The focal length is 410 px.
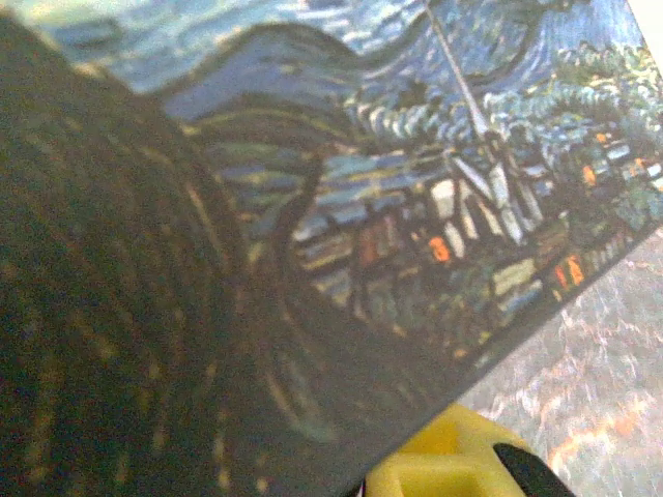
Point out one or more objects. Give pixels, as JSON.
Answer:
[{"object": "blue starry-night tin", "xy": [435, 198]}]

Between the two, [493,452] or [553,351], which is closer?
[493,452]

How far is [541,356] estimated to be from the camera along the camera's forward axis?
6.43 inches

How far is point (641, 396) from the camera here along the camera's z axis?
19.4 centimetres

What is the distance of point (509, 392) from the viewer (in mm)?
149

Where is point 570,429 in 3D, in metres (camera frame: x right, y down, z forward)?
(0.098, 0.072, 0.162)

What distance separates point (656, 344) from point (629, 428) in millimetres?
58

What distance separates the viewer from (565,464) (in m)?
0.15

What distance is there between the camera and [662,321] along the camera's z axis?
22.4cm

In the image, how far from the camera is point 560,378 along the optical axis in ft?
0.55

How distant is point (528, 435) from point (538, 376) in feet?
0.08

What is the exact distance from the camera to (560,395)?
0.537 ft

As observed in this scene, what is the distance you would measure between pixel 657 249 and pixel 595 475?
0.504 ft

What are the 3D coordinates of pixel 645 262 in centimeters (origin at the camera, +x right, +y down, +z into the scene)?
(18.4, 0.8, 23.3)

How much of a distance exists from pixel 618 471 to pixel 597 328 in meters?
0.06

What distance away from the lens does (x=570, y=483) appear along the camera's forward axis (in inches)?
6.05
